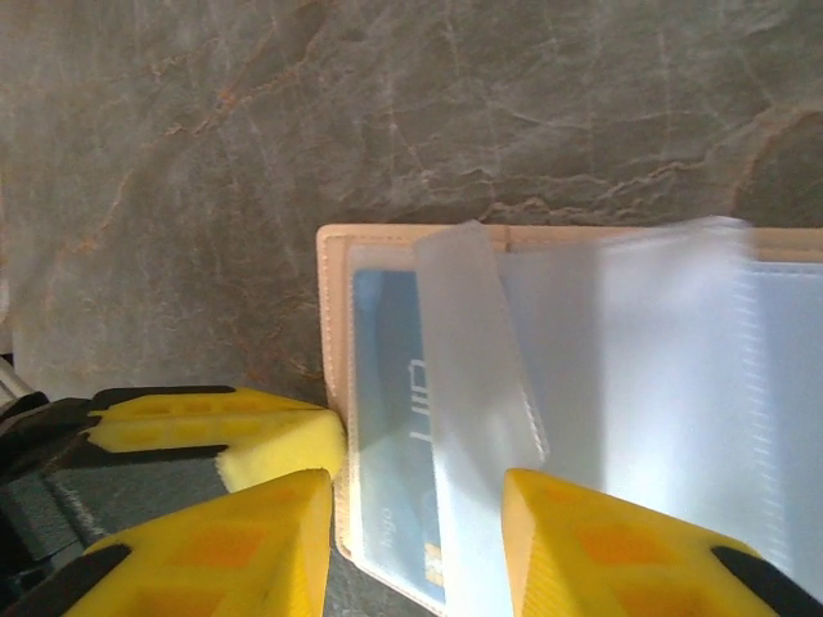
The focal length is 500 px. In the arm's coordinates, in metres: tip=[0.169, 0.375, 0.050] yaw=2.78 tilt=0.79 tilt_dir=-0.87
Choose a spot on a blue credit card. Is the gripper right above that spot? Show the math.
Blue credit card: pixel (395, 465)
Spot straight below the gripper: (475, 462)
Offset right in the image ≈ -0.031 m
Offset up in the image ≈ -0.013 m
Image right, in the arm's axes = (cos(yaw), sin(yaw)) = (cos(2.78), sin(2.78)) = (-0.935, 0.354)
Image up, in the arm's axes = (-sin(yaw), cos(yaw)) = (-0.354, -0.935)
Move = offset right · image right + offset up · image up = -0.031 · (-0.935, 0.354) + (-0.013) · (-0.354, -0.935) = (0.034, 0.001) m
Target = tip + move = (0.169, 0.375) + (0.034, 0.001) = (0.203, 0.376) m
Distance to move = √(0.034² + 0.001²) = 0.034 m
Lined up (within 0.02 m)? 0.034 ≥ 0.02, so no
